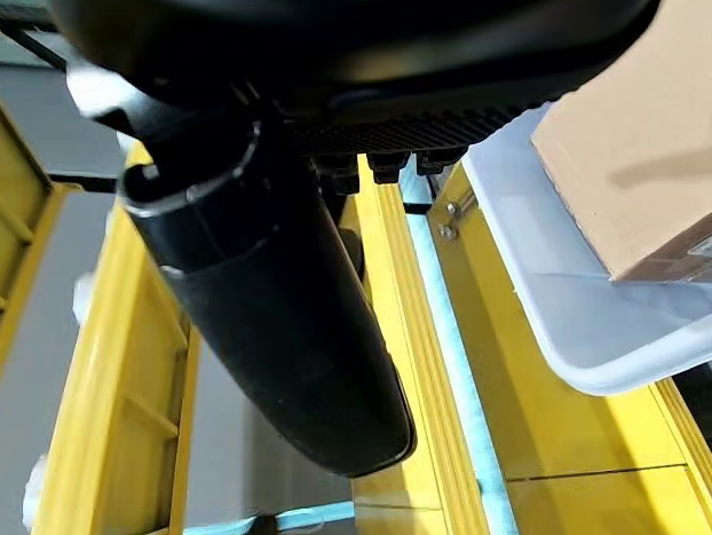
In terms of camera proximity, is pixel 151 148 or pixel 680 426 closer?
pixel 151 148

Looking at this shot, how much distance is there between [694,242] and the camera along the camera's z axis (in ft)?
1.086

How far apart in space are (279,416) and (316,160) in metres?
0.068

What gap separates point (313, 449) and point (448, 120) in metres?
0.082

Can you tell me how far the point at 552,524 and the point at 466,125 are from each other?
872 mm

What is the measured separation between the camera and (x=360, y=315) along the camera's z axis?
76 millimetres

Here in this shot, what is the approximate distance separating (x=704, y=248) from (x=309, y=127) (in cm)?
43.8

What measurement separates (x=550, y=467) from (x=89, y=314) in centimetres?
81.2

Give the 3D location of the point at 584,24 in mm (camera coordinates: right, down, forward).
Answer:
(28, -29, 43)

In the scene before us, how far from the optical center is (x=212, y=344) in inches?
2.67

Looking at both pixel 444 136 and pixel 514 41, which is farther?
pixel 444 136

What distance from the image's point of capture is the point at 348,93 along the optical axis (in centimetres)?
5.1

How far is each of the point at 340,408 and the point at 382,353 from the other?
0.055 ft

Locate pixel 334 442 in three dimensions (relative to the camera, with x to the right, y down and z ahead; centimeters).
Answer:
(-0.5, 4.5, 8.6)

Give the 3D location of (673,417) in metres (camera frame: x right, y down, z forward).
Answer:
(0.465, 0.220, 0.494)

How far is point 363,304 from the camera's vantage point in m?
0.080

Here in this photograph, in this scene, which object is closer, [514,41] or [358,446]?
[514,41]

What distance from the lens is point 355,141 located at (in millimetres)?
73

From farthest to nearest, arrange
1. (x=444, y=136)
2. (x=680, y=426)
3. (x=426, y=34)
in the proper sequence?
(x=680, y=426) → (x=444, y=136) → (x=426, y=34)

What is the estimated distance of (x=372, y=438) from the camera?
0.089 metres

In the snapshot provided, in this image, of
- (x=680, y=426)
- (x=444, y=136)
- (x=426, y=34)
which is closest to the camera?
(x=426, y=34)

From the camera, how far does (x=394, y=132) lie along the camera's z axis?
0.223 feet

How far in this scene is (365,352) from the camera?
7.8 cm
